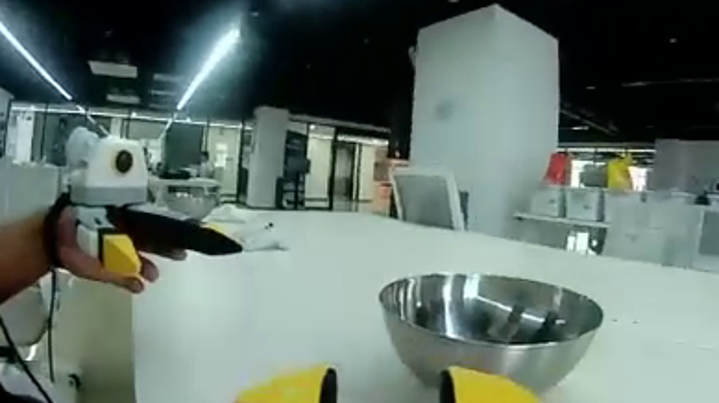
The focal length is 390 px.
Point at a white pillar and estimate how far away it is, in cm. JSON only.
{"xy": [488, 67], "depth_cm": 324.8}
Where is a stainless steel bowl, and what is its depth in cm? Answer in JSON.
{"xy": [522, 329], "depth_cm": 34.5}
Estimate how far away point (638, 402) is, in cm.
26.7
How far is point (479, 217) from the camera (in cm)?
325.1
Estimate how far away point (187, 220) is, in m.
0.345
